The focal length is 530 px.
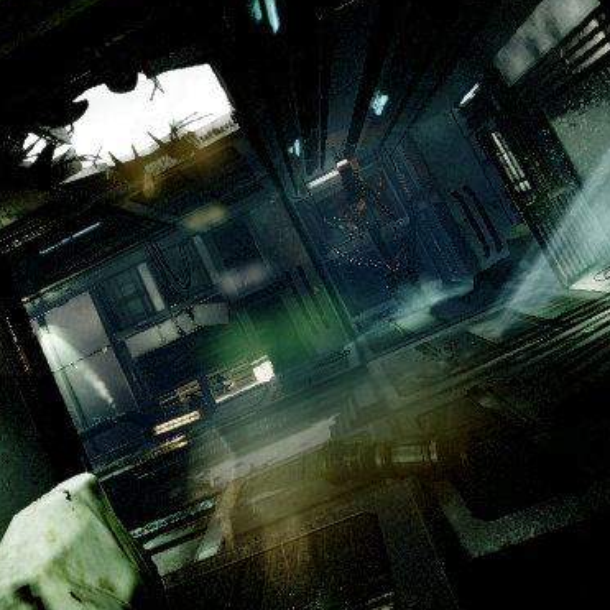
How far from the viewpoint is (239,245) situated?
1407 centimetres

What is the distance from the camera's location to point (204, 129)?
6.85 metres

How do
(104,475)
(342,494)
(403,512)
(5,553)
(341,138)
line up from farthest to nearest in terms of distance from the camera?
1. (341,138)
2. (104,475)
3. (342,494)
4. (403,512)
5. (5,553)

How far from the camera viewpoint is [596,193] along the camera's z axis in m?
10.6

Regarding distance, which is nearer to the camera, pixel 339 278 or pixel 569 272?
pixel 569 272

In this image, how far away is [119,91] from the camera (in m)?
4.25

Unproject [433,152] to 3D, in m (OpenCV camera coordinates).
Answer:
(3.27, -4.02, 13.99)

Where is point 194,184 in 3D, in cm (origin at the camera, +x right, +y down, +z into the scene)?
(-186, -203, 854)

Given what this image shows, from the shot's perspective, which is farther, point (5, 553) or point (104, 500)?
point (104, 500)

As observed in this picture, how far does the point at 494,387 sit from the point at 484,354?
1479 millimetres

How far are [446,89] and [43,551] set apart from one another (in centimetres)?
1126

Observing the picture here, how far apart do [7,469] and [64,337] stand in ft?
40.8

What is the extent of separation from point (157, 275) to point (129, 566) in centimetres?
1224

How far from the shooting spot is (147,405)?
14638mm

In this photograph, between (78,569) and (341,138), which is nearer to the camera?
(78,569)

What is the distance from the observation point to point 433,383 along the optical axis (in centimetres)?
780

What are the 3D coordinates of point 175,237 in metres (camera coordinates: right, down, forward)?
(-3.30, -1.71, 12.91)

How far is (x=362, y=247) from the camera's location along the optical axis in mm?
17737

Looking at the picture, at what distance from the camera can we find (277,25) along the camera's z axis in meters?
5.88

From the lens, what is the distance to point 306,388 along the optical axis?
11.0 metres

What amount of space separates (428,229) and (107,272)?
10.4 metres

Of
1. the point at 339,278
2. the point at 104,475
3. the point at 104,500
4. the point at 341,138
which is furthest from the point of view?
the point at 339,278

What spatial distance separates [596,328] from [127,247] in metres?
8.54
